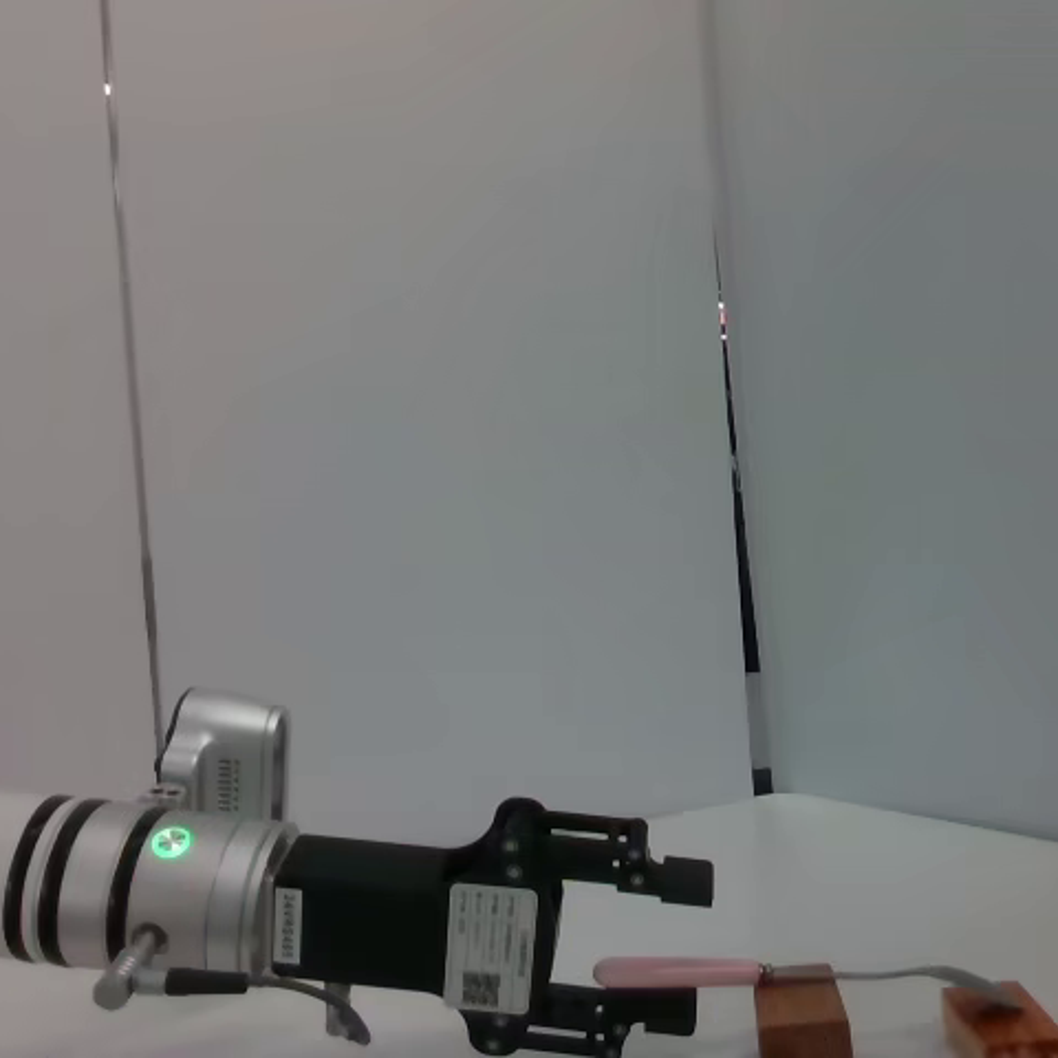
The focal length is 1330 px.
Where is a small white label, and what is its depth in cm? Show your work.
Pixel: (490, 915)
Edge pixels: (485, 1009), (494, 886)
Span in pixels = √((494 − 485)² + (1009 − 886)²) = 123 px
Real span ≈ 3.7 cm
Depth = focal length × real span ÷ span in pixels = 1330 × 3.7 ÷ 123 = 40.0 cm
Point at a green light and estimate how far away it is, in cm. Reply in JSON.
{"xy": [170, 843], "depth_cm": 42.5}
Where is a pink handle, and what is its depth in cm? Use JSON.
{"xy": [715, 975], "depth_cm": 47.4}
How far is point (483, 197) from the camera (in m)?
0.899
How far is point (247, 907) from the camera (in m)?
0.417
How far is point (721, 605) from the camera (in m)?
0.976
